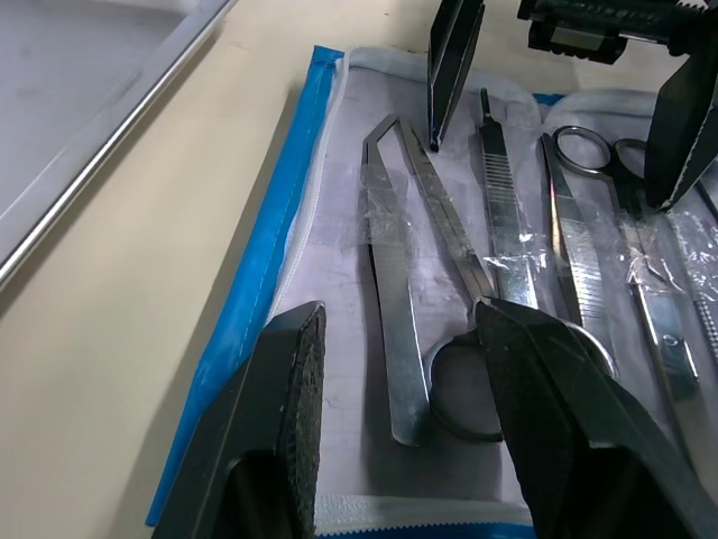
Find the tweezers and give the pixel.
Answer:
[393,292]

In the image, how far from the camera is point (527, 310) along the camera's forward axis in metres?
0.09

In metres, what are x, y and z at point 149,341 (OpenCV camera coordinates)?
(-0.052, 0.018, 0.109)

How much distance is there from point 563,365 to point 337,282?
0.06 metres

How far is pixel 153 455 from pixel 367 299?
0.196 ft

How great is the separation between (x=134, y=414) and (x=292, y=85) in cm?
13.4

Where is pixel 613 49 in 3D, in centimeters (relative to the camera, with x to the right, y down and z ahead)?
(9.3, -8.0, 15.8)

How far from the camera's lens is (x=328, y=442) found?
0.303 feet

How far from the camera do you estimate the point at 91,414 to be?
0.10 metres

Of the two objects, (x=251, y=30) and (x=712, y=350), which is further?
(x=251, y=30)

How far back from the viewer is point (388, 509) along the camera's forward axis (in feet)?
0.28

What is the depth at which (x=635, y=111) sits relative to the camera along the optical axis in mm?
173

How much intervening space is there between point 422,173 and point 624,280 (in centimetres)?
6.6

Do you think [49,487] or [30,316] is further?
[30,316]

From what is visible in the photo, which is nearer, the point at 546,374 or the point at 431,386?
the point at 546,374

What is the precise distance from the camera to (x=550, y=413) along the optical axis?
0.208ft

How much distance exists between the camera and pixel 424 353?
104 mm

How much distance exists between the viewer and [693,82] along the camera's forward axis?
0.13m
